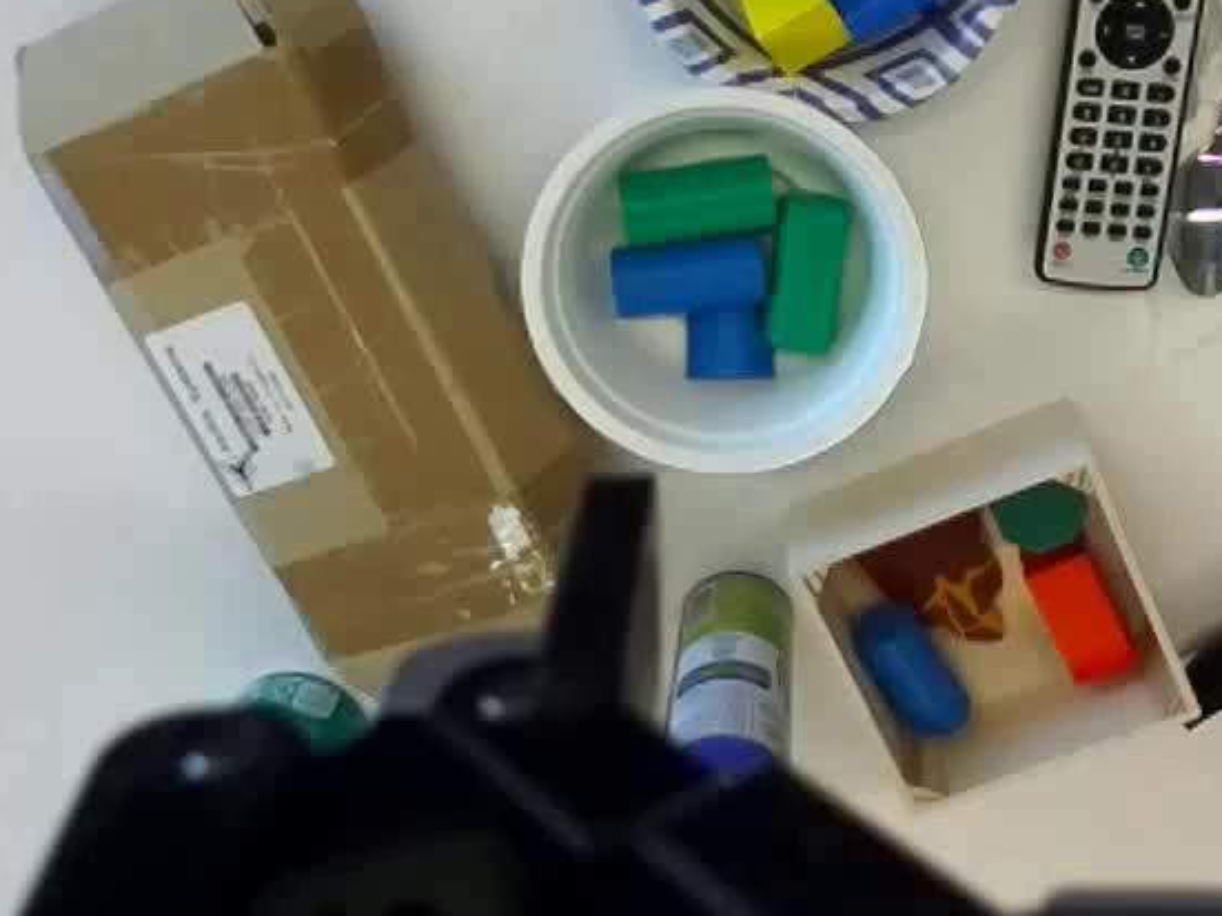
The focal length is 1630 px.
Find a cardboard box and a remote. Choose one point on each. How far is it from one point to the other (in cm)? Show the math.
Cardboard box: at (304, 302), depth ≈ 61.5 cm
Remote: at (1138, 18), depth ≈ 64.0 cm
Difference in the image plane ≈ 34.0 cm
Depth difference = 64.0 - 61.5 = 2.5 cm
Total distance = sqrt(difference in the image plane^2 + depth difference^2) = sqrt(34.0^2 + 2.5^2) = 34.1 cm
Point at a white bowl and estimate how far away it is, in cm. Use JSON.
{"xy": [681, 409], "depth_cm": 66.7}
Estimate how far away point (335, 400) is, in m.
0.629
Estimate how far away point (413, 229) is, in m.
0.619
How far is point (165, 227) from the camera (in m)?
0.610
